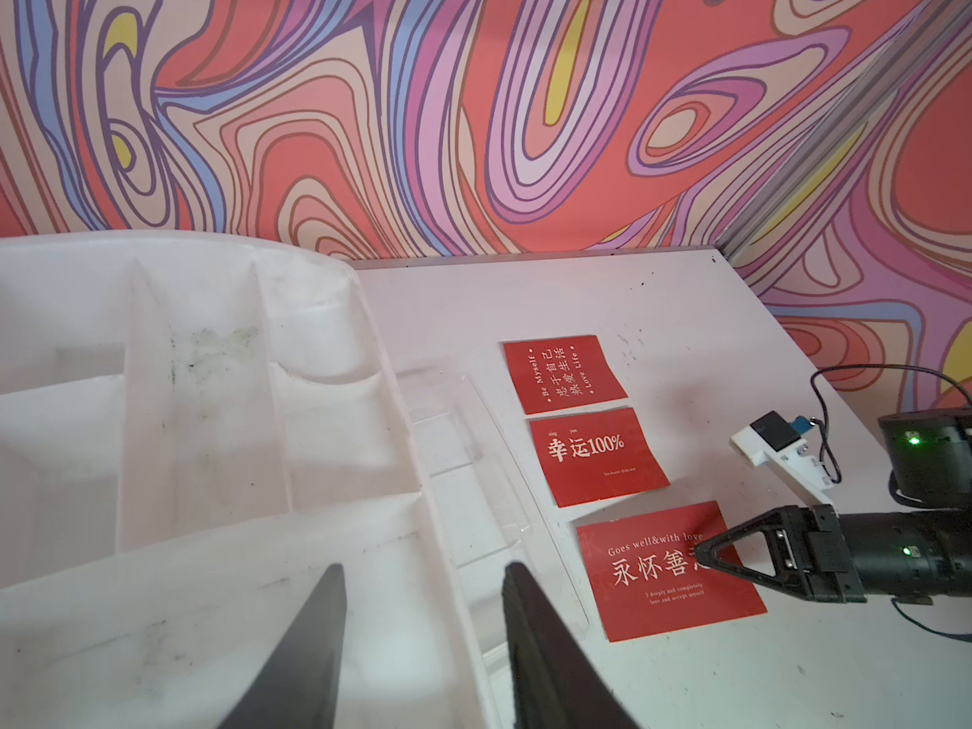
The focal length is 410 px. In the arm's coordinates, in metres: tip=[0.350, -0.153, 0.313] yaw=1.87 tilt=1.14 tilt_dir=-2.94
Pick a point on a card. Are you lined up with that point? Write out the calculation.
Card: at (596, 457)
Going straight down, the gripper lands at: (380, 633)
Gap right in the image ≈ 0.259 m
Gap up in the image ≈ 0.183 m
Image right, in the arm's axes = (cos(yaw), sin(yaw)) = (cos(1.87), sin(1.87)) = (-0.295, 0.956)
Image up, in the arm's axes = (-sin(yaw), cos(yaw)) = (-0.956, -0.295)
Move = gap right × image right + gap up × image up = 0.259 × (-0.295, 0.956) + 0.183 × (-0.956, -0.295) = (-0.251, 0.194) m
New position = tip + move = (0.350, -0.153) + (-0.251, 0.194) = (0.099, 0.041) m
Length of the move = √((-0.251)² + 0.194²) = 0.317 m
Lined up (within 0.02 m)? 0.317 ≥ 0.02, so no
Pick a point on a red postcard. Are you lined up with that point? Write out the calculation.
Red postcard: at (657, 595)
Going straight down, the gripper lands at: (380, 633)
Gap right in the image ≈ 0.289 m
Gap up in the image ≈ 0.053 m
Image right, in the arm's axes = (cos(yaw), sin(yaw)) = (cos(1.87), sin(1.87)) = (-0.295, 0.956)
Image up, in the arm's axes = (-sin(yaw), cos(yaw)) = (-0.956, -0.295)
Move = gap right × image right + gap up × image up = 0.289 × (-0.295, 0.956) + 0.053 × (-0.956, -0.295) = (-0.136, 0.261) m
New position = tip + move = (0.350, -0.153) + (-0.136, 0.261) = (0.214, 0.108) m
Length of the move = √((-0.136)² + 0.261²) = 0.294 m
Lined up (within 0.02 m)? 0.294 ≥ 0.02, so no
